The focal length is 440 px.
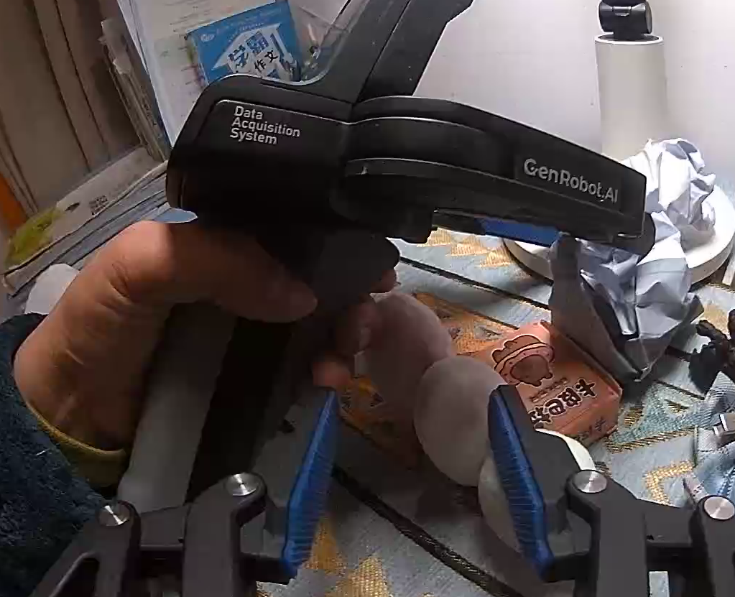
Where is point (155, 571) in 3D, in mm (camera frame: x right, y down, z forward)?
(-40, 50, 65)

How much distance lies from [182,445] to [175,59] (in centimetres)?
59.6

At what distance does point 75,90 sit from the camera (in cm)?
71.9

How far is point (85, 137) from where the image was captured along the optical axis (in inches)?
30.42

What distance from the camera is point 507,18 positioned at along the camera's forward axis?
1.239 feet

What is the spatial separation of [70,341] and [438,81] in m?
0.483

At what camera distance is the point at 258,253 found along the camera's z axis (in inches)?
4.76

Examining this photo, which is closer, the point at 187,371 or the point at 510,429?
the point at 510,429

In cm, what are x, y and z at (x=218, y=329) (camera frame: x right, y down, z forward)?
(-4.7, 1.0, 13.5)

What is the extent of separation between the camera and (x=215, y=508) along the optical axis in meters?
0.071

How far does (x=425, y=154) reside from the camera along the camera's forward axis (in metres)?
0.086

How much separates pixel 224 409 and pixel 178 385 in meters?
0.017

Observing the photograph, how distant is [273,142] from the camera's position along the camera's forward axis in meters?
0.096

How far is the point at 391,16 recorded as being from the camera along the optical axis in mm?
118

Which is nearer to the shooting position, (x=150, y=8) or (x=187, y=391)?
(x=187, y=391)

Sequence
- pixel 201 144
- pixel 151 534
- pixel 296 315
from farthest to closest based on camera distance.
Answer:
pixel 296 315 → pixel 201 144 → pixel 151 534

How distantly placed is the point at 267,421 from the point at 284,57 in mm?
626

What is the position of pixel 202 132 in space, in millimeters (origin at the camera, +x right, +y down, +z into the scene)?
(-38, -37, 92)

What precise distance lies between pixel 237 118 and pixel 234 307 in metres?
0.053

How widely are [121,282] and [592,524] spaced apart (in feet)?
0.432

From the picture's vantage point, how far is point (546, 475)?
0.078 metres

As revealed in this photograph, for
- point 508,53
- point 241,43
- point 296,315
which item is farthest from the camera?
point 241,43

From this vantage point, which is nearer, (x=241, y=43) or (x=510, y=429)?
(x=510, y=429)
